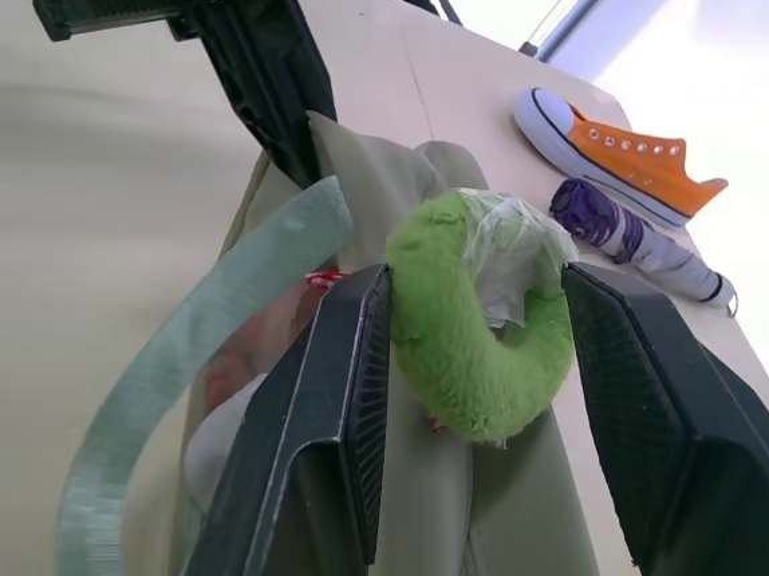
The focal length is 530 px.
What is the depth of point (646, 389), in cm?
6.5
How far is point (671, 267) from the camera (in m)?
0.574
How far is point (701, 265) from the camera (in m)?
0.602
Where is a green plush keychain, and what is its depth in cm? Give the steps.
Pixel: (486, 381)
Endpoints: (482, 192), (482, 441)
Apparent size = 441 - 192 = 249 px
Real size ≈ 5.0 cm
Depth = focal length × real size / apparent size = 530 × 5.0 / 249 = 10.6 cm
